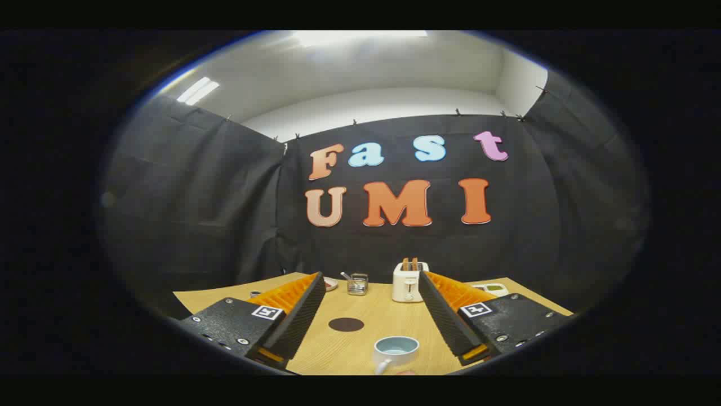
The surface at (232,201) has a depth from the camera of 95 cm.
In camera coordinates, the surface at (426,190) has a depth of 87 cm.
The distance between the lens and the surface at (268,197) is 116 cm.
